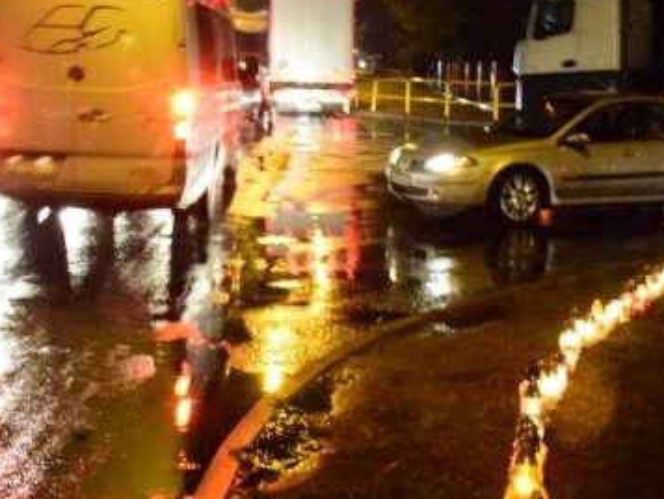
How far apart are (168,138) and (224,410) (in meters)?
5.22

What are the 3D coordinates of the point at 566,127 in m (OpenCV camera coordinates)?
(2.67, -1.39, 16.43)

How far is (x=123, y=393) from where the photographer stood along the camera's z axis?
860cm

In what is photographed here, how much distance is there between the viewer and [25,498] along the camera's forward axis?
6.72 m

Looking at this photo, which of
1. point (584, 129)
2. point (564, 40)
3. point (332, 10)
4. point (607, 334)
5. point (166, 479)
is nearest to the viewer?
point (166, 479)

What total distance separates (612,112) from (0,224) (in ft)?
22.7

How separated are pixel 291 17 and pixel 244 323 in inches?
1016

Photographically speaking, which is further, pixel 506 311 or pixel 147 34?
pixel 147 34

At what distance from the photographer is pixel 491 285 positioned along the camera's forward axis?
40.7ft

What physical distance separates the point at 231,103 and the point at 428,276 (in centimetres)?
477

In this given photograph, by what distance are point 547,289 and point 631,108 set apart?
17.8 feet

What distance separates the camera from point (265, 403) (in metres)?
8.13

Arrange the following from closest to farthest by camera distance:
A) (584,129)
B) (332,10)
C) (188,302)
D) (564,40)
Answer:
1. (188,302)
2. (584,129)
3. (564,40)
4. (332,10)

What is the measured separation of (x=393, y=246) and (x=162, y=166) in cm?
272

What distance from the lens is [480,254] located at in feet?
46.8

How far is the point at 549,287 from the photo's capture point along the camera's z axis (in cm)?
1194

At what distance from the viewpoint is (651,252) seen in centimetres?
1450

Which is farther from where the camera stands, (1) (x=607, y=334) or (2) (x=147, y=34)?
(2) (x=147, y=34)

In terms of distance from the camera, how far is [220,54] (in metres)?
15.7

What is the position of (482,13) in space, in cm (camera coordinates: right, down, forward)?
(599, -935, 5758)

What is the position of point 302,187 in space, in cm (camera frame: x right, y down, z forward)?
(-41, -86, 2008)

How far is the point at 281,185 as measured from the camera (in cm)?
2032
